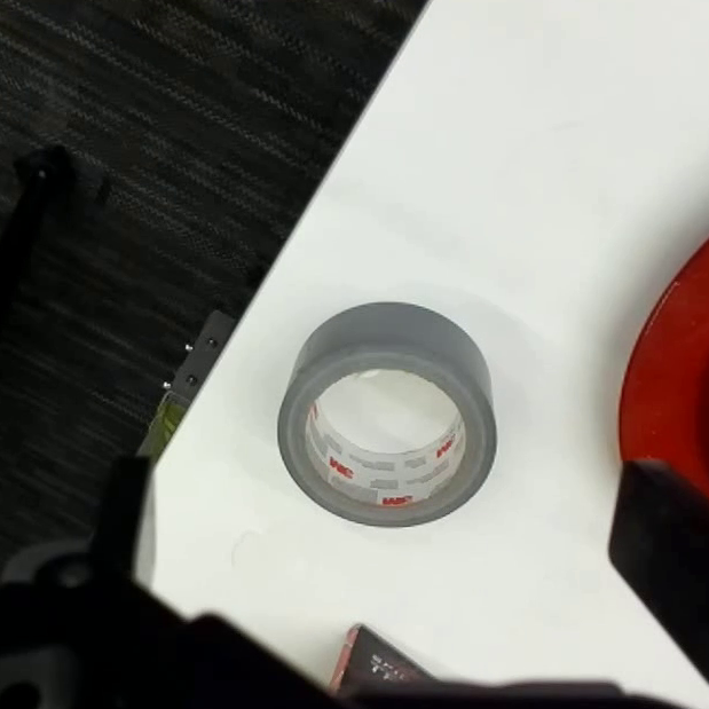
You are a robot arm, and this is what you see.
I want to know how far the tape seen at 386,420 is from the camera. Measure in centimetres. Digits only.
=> 44.8
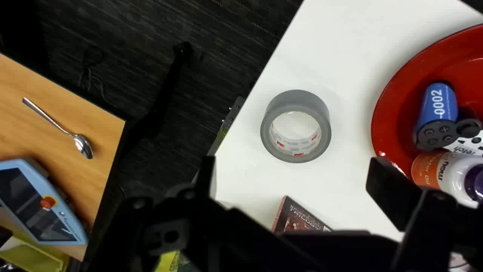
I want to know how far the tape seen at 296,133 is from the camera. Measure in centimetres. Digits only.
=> 45.9
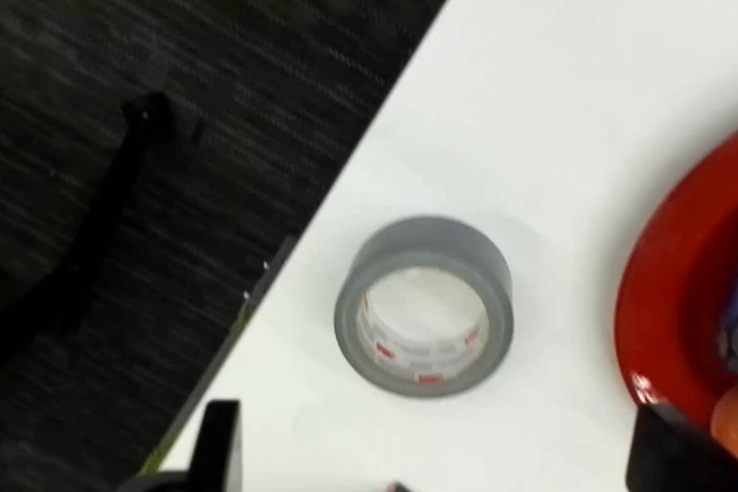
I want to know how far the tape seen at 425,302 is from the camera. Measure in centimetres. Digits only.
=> 45.5
